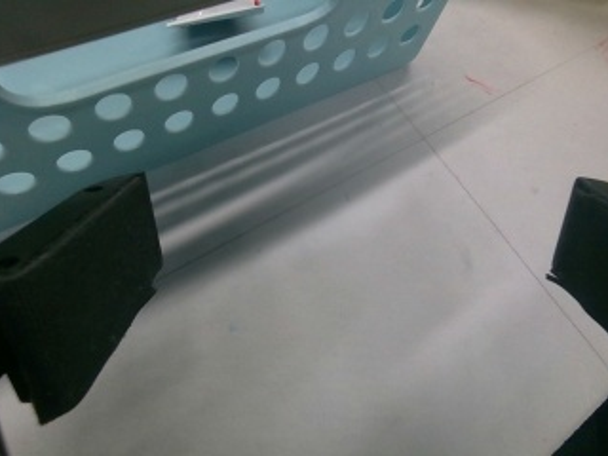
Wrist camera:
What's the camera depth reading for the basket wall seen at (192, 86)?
Approx. 115 mm
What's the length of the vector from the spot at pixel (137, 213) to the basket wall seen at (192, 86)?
Approx. 49 mm
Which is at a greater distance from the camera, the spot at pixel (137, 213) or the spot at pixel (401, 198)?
The spot at pixel (401, 198)
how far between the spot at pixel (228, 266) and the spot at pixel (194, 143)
Approx. 44 mm
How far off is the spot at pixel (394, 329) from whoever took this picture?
Approx. 130 mm
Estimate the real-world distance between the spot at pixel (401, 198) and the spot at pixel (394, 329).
Approx. 48 mm
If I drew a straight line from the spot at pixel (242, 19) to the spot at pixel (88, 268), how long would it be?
Approx. 136 mm
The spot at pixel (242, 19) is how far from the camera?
Approx. 169 mm
